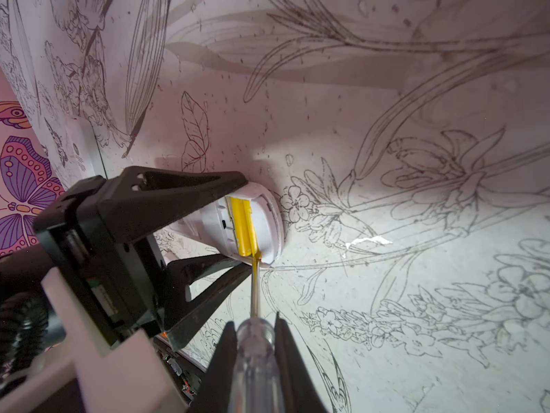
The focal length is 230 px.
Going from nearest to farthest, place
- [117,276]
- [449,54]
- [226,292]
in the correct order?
[449,54] < [117,276] < [226,292]

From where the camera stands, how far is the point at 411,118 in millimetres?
98

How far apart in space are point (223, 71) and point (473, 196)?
136 millimetres

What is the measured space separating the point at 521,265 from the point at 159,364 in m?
0.135

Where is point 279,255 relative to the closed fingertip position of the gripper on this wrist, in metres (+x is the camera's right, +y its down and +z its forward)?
(0.012, -0.017, 0.068)

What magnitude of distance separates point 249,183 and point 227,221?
3.1 cm

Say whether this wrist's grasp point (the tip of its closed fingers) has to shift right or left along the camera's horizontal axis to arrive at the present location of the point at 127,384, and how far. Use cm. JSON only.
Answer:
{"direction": "left", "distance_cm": 3.3}

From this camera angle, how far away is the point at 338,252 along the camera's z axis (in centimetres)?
14.3

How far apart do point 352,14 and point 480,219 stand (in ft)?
0.300

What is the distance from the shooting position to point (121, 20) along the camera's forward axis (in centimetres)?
17.0

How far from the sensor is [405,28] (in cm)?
8.8

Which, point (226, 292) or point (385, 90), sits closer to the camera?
point (385, 90)

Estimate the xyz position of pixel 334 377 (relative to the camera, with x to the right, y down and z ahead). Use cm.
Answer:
(4.6, 12.7, 19.2)

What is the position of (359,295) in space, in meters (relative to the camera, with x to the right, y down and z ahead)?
(0.050, 0.050, 0.147)

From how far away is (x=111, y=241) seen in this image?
105 millimetres

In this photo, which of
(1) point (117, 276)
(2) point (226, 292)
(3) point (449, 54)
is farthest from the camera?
(2) point (226, 292)

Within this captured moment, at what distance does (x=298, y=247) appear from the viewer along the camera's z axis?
16.0cm

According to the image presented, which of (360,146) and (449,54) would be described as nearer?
(449,54)

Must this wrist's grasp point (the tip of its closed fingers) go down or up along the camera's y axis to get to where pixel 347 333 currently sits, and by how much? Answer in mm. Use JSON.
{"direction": "down", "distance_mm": 33}

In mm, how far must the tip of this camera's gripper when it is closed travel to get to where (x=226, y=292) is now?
68

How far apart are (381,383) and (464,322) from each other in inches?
3.09

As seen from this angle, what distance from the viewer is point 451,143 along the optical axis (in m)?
0.095

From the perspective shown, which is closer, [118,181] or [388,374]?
[118,181]

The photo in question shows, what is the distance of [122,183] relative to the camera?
124 millimetres

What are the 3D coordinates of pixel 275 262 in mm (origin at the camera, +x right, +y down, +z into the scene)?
(0, 40, 178)

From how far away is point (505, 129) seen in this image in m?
0.086

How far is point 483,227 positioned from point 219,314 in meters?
0.254
